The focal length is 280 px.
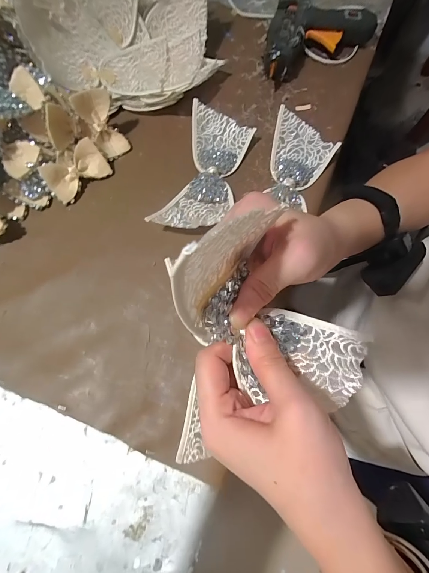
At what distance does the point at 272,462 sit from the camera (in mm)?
147

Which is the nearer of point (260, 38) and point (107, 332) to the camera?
point (107, 332)

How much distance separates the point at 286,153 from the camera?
404mm

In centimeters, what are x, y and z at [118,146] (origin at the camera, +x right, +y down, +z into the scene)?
(-14.0, -20.4, 40.8)

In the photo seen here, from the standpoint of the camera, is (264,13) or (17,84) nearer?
(17,84)

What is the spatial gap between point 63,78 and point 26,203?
0.179 meters

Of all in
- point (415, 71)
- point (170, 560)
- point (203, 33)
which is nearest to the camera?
point (170, 560)

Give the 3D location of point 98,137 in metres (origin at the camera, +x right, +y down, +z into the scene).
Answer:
(-0.164, -0.210, 0.396)

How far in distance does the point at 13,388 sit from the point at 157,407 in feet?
0.537

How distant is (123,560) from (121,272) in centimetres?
29.5

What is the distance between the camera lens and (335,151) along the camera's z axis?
386 millimetres

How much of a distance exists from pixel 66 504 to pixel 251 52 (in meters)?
0.677

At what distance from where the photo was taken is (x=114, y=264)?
0.360 metres

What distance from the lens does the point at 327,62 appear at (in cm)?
45.5

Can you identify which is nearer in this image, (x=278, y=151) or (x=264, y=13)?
(x=278, y=151)

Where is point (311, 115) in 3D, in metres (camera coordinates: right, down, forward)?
(0.149, -0.264, 0.431)

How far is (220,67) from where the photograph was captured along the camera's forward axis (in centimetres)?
44.8

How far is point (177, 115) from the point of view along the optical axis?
1.424 feet

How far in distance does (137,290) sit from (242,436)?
238 mm

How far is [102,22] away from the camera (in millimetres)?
407

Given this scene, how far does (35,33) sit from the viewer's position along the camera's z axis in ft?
1.177

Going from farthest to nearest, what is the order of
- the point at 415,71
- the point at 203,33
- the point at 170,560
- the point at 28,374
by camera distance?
1. the point at 415,71
2. the point at 203,33
3. the point at 28,374
4. the point at 170,560

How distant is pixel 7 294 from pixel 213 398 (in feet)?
1.043
